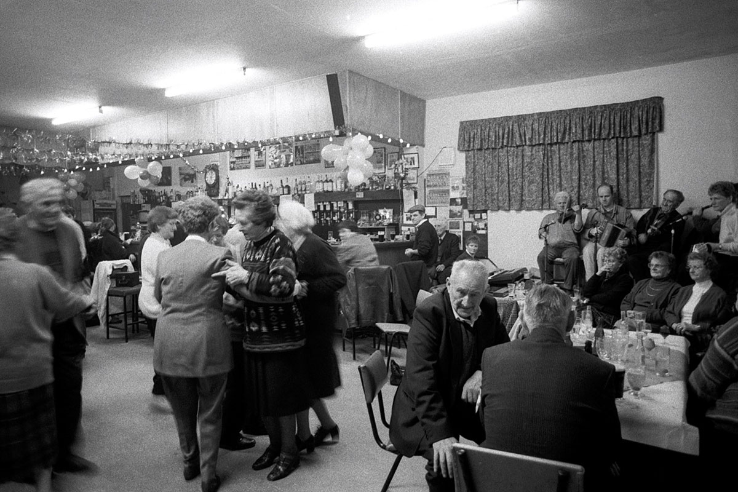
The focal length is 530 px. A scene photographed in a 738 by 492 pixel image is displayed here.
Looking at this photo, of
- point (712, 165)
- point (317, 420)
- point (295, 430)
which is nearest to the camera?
point (295, 430)

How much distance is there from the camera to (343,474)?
3.20 meters

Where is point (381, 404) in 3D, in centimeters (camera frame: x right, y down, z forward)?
(7, 87, 291)

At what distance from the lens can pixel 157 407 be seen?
14.4 feet

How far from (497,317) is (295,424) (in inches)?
58.1

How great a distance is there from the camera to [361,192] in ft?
30.5

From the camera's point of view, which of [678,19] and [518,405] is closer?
[518,405]

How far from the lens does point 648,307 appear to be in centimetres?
477

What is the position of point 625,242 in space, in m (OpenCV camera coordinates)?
(3.30, -0.05, 6.80)

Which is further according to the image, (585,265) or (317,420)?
(585,265)

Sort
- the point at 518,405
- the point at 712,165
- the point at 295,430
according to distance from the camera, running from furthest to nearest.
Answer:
the point at 712,165 → the point at 295,430 → the point at 518,405

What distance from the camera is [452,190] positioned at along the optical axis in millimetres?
8930

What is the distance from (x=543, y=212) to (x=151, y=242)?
229 inches

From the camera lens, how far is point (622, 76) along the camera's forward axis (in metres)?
7.49

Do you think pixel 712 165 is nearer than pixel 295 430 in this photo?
No

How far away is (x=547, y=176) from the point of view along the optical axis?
8.09 metres

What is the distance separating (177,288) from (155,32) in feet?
13.3

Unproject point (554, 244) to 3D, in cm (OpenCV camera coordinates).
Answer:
(265, -2, 757)

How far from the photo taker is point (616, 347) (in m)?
2.79

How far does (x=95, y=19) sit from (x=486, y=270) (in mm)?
5008

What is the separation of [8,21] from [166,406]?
416 centimetres

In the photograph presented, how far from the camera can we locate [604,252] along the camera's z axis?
632 centimetres

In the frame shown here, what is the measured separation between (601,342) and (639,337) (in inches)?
8.6
